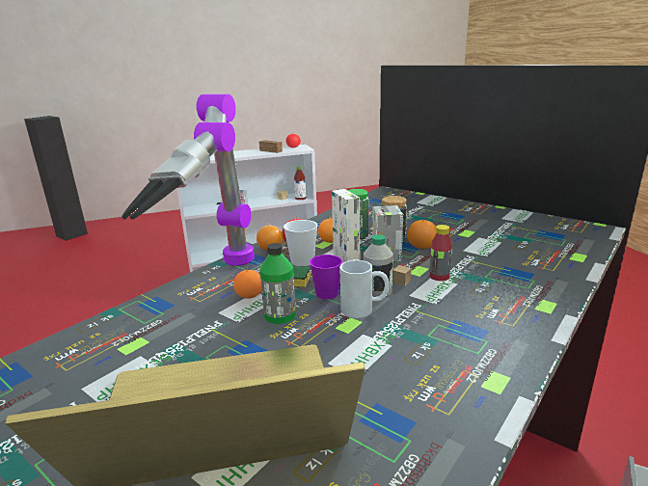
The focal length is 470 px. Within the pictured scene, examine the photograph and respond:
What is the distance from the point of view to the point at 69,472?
0.565 metres

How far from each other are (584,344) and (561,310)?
735 mm

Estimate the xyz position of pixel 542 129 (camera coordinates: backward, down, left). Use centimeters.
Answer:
(-145.3, -35.0, -67.4)

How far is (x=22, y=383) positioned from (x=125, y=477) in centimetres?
35.7

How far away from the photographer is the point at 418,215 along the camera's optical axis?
5.109ft

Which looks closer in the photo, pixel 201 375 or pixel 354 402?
pixel 354 402

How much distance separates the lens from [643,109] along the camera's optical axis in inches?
50.39

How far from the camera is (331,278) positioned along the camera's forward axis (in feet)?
3.409

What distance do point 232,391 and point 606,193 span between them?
4.393ft

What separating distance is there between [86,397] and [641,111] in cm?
149.1

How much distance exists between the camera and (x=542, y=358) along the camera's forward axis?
84.7cm

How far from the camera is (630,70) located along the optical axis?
1.271 meters

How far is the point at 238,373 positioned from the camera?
816 millimetres

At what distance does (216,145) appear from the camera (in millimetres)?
1019

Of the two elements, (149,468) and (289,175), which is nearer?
(149,468)

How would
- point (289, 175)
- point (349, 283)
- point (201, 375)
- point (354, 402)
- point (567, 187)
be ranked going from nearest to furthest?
1. point (354, 402)
2. point (201, 375)
3. point (349, 283)
4. point (567, 187)
5. point (289, 175)

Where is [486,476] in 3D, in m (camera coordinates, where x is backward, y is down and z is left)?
(-0.622, 0.309, -0.214)
